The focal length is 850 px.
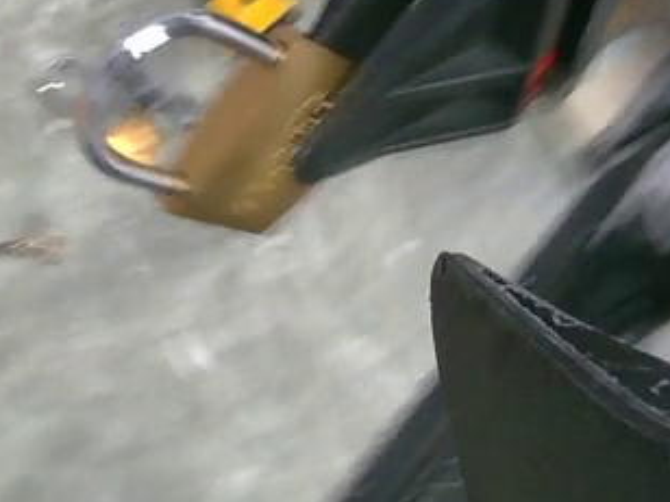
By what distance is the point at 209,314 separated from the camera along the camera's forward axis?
0.462 metres

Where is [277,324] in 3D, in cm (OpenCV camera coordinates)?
(-3.4, 4.1, 49.0)

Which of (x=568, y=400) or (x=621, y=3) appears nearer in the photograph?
(x=568, y=400)

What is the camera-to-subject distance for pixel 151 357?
43.4 cm

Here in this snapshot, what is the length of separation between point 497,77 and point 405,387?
1.005 ft

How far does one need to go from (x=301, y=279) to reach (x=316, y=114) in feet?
0.854

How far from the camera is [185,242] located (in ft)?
1.511

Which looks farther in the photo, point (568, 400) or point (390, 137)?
point (390, 137)

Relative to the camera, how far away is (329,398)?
1.652ft

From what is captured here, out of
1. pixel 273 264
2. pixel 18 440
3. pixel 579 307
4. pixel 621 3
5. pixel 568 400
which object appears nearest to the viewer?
pixel 568 400

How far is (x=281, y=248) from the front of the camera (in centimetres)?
50.2

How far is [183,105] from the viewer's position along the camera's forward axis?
1.562 feet

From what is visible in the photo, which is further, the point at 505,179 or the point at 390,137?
the point at 505,179

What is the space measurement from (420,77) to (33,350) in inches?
9.31

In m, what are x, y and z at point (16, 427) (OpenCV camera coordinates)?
(-0.145, 0.081, 0.382)

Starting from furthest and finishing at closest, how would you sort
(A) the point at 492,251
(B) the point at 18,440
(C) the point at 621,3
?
(A) the point at 492,251 → (B) the point at 18,440 → (C) the point at 621,3

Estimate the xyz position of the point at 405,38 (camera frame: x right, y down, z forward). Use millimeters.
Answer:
(20, -62, 248)

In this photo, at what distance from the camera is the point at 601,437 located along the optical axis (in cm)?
8.9

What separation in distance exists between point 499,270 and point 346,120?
1.282ft

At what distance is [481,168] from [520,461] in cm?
54.2

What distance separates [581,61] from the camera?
0.277 metres

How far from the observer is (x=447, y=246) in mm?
597

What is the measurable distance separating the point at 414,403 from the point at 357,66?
32.7 cm
